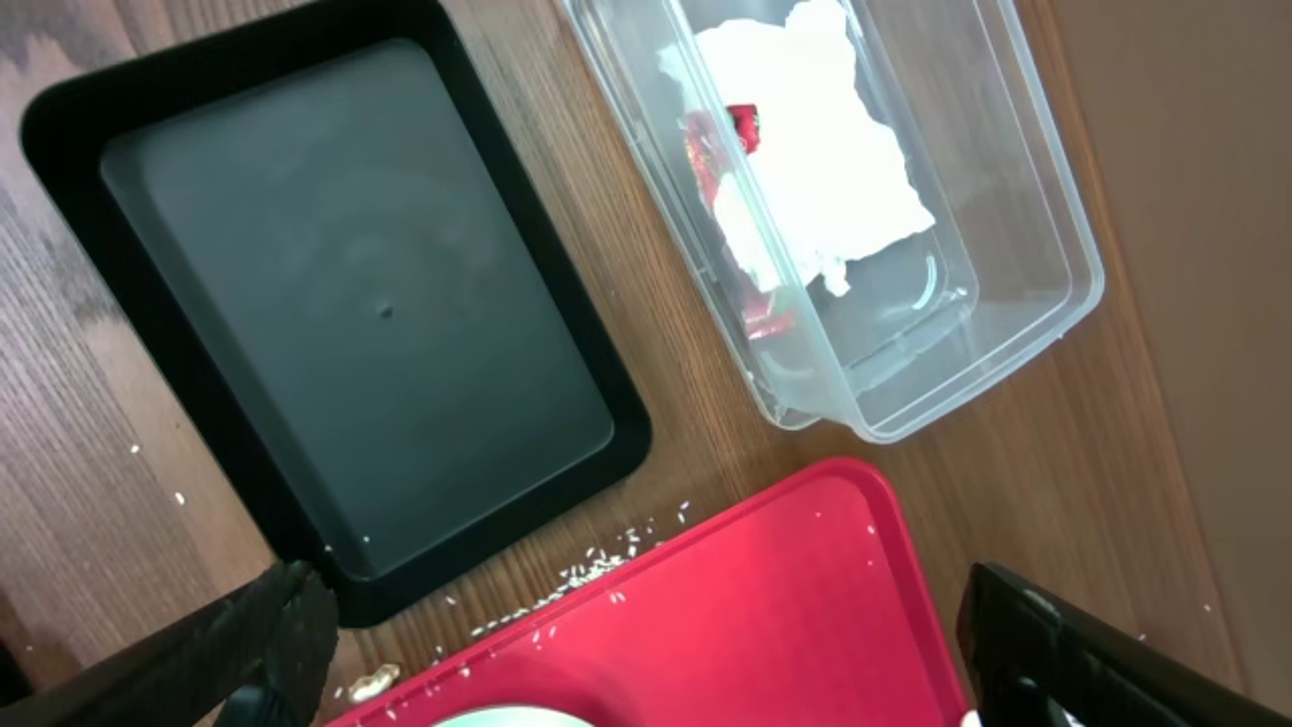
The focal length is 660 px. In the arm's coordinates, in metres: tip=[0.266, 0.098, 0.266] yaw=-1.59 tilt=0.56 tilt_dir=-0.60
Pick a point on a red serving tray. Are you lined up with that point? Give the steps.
Red serving tray: at (770, 629)
Spot straight below the gripper: (480, 427)
Offset right in the image ≈ 0.181 m
Offset up in the image ≈ -0.134 m
Image right, in the arm's axes = (cos(yaw), sin(yaw)) = (cos(-1.59), sin(-1.59)) = (-0.019, -1.000)
Image up, in the arm's axes = (-sin(yaw), cos(yaw)) = (1.000, -0.019)
Move = offset right × image right + offset up × image up = 0.181 × (-0.019, -1.000) + (-0.134) × (1.000, -0.019) = (-0.137, -0.178) m
Target = tip + move = (0.266, 0.098) + (-0.137, -0.178) = (0.129, -0.080) m
Distance to move = √((-0.137)² + (-0.178)²) = 0.225 m
Lined up (within 0.02 m)? 0.225 ≥ 0.02, so no
